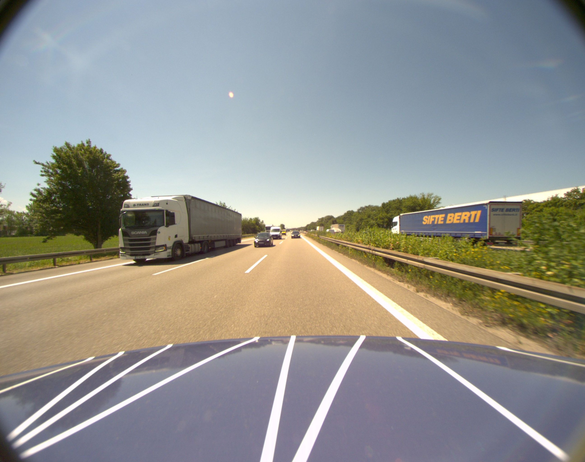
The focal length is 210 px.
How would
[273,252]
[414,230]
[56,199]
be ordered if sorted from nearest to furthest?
[273,252] < [56,199] < [414,230]

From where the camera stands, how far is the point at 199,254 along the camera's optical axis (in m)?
15.4

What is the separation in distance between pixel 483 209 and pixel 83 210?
1311 inches

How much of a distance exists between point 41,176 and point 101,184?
4750 mm

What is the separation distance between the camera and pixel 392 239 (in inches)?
306

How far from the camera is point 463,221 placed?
18.8 metres

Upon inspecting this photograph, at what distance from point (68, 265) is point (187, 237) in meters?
7.35

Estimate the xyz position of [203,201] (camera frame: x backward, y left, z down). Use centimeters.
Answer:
(-1551, 679, -238)

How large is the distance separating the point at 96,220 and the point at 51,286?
48.4 ft

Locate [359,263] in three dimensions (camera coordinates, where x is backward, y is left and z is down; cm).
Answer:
(-962, -308, 141)

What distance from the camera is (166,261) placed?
499 inches

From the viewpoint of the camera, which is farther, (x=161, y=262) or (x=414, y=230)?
(x=414, y=230)

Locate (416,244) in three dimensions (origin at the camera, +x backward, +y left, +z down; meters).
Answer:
(-7.59, -4.54, 0.43)

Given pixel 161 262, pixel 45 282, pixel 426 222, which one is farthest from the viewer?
pixel 426 222

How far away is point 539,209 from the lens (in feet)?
46.9

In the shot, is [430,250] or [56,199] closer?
[430,250]

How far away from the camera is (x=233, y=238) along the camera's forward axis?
75.2 feet

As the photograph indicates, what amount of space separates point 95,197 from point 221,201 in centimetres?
3260

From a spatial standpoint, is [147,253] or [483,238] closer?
[147,253]

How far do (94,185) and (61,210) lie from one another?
2.93 m

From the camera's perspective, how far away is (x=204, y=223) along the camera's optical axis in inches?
612

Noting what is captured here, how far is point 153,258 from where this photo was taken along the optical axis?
10761 mm

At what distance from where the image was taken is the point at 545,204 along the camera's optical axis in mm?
14252
